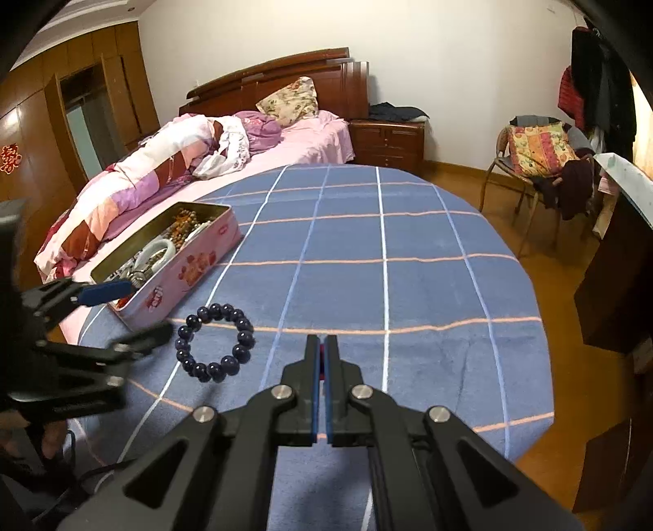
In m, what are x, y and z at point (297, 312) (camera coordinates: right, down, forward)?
(-0.019, 0.031, 0.228)

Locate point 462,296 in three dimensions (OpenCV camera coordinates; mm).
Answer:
(132, 16, 202)

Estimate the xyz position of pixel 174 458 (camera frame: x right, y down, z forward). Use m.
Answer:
(-0.040, 0.049, 0.047)

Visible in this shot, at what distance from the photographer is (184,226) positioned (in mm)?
324

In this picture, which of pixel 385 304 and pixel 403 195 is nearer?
pixel 385 304

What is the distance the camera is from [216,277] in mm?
282

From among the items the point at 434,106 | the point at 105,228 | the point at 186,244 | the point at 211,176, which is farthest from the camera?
the point at 434,106

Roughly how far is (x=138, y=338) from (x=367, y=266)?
0.217 m

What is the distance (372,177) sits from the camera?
39.7cm

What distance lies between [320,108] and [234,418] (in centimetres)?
200.7

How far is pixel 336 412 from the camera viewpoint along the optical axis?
0.235 feet

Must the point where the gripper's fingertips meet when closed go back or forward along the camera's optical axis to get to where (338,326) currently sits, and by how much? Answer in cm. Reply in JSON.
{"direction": "forward", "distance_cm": 8.1}

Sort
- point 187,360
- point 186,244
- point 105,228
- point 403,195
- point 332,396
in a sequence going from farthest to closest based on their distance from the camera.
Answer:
point 105,228, point 403,195, point 186,244, point 187,360, point 332,396

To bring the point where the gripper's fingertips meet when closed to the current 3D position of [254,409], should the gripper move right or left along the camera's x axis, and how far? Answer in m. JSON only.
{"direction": "left", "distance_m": 0.020}

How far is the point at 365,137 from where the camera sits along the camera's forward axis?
5.018 feet

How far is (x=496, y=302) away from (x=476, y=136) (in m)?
2.060

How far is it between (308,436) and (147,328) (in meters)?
0.129

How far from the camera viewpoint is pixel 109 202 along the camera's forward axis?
72.4cm

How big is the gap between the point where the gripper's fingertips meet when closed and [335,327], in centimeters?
8.2

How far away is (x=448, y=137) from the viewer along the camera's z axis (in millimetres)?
1595

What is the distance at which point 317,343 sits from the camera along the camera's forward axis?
0.365 ft

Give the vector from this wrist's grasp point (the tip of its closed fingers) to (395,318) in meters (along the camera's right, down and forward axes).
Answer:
(0.065, -0.003, 0.075)

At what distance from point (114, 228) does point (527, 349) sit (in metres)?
1.236

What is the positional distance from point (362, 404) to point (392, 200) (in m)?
0.322

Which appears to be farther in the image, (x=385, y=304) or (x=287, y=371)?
(x=385, y=304)

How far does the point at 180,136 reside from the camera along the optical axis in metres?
0.874

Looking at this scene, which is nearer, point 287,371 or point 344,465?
point 287,371
